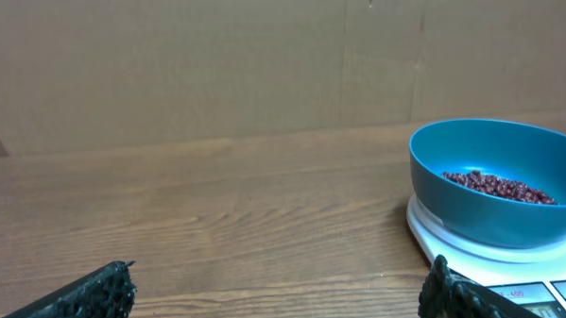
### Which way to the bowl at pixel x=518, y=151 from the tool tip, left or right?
Right

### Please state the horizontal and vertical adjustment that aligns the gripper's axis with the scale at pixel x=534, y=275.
Right 22 cm and down 12 cm

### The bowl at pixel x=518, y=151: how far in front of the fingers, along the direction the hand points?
25 cm

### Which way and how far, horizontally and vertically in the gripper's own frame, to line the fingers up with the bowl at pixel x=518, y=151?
Right 26 cm and down 6 cm

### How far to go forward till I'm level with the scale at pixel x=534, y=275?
13 cm

